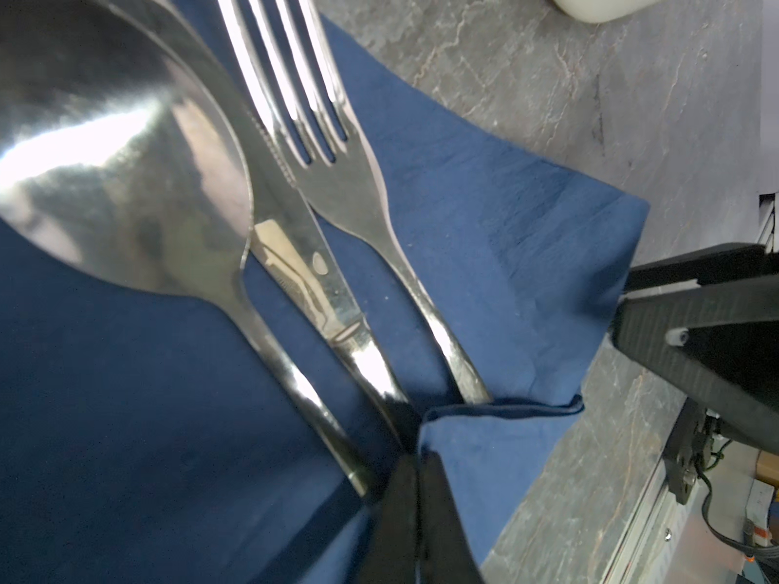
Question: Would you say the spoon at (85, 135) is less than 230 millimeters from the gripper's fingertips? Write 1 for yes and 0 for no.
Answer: 1

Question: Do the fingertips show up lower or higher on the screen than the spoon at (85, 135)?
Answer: Lower.

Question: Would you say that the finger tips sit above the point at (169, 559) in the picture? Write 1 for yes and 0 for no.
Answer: 1.

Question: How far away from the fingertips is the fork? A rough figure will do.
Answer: ~80 millimeters.

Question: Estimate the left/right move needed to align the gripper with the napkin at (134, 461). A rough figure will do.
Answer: Left: 54 millimeters.

